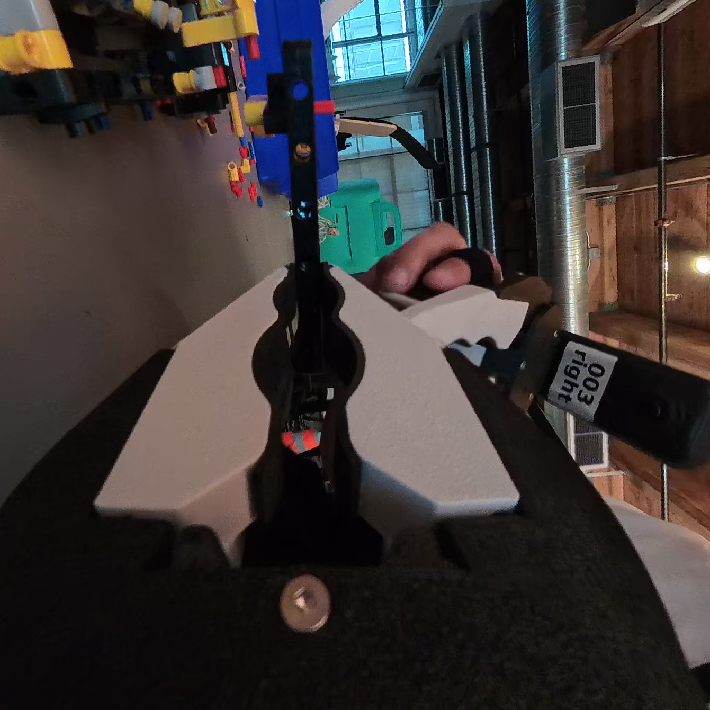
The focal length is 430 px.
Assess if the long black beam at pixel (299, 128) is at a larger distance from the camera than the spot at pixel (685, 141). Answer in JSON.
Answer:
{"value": false}
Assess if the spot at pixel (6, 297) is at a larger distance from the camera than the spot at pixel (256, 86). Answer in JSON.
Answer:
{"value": false}
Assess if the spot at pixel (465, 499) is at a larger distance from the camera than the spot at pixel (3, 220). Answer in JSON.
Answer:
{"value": false}
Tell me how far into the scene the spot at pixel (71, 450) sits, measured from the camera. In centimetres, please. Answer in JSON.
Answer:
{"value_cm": 7.0}
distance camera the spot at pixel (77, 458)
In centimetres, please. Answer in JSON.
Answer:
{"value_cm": 6.9}
